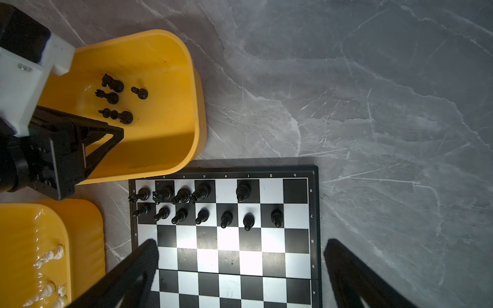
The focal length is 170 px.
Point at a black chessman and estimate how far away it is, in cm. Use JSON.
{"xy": [142, 195], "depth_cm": 25.5}
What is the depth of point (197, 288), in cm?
25.6
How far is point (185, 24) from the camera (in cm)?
27.2
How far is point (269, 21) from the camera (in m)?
0.253
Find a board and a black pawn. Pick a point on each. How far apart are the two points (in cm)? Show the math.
Board: pixel (231, 266), depth ≈ 24.8 cm
Black pawn: pixel (182, 213), depth ≈ 25.2 cm
Difference in the image plane ≈ 10.1 cm
Depth difference = 25.2 − 24.8 = 0.4 cm
Distance = √(difference in the image plane² + depth difference²) = √(10.1² + 0.4²) = 10.1 cm
